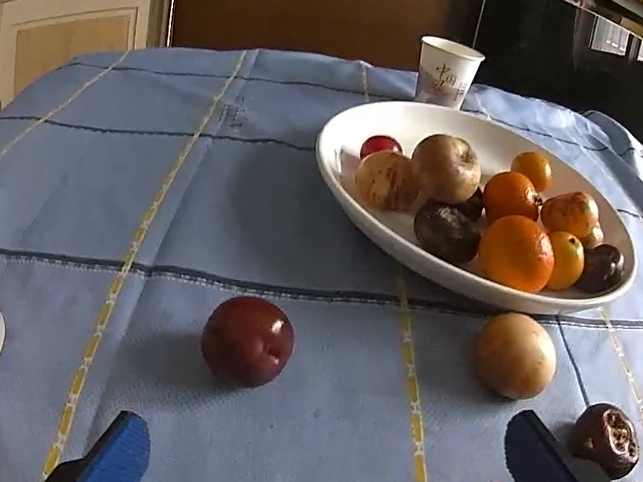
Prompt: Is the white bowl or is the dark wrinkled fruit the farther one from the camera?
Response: white bowl

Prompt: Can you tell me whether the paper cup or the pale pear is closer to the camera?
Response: pale pear

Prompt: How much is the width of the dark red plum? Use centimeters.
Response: 4

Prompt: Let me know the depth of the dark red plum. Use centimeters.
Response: 18

